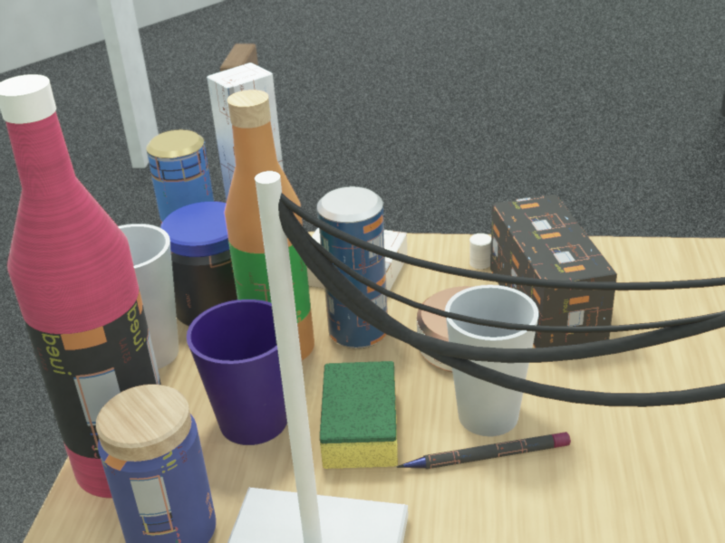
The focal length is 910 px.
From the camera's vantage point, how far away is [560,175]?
2.650 meters

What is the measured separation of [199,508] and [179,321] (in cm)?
27.0

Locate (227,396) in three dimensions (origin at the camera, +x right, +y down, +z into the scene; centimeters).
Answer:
(-9.8, 9.1, 66.2)

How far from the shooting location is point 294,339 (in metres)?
0.500

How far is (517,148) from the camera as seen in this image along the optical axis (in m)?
2.804

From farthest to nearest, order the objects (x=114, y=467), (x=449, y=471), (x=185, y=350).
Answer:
(x=185, y=350) > (x=449, y=471) > (x=114, y=467)

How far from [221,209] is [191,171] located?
54 mm

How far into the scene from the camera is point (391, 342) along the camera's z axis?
2.600ft

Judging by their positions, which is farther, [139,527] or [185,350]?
[185,350]

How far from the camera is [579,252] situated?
0.760 m

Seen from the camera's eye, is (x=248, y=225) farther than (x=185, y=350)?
No

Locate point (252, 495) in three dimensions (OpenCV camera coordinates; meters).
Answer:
(-0.076, 0.156, 0.635)

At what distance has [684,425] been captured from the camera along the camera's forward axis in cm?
69.0

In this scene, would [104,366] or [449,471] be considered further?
[449,471]

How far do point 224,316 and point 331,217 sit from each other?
0.113m

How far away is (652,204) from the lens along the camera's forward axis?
248.2 cm

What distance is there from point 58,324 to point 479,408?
0.993 feet

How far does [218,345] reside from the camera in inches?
27.75

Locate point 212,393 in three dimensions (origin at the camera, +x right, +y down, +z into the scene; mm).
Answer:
(-110, 89, 669)

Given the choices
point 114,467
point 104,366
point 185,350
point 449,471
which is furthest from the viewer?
point 185,350

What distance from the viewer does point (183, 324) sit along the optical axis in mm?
830

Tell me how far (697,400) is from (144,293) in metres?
0.433

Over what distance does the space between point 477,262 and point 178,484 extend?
0.405 meters
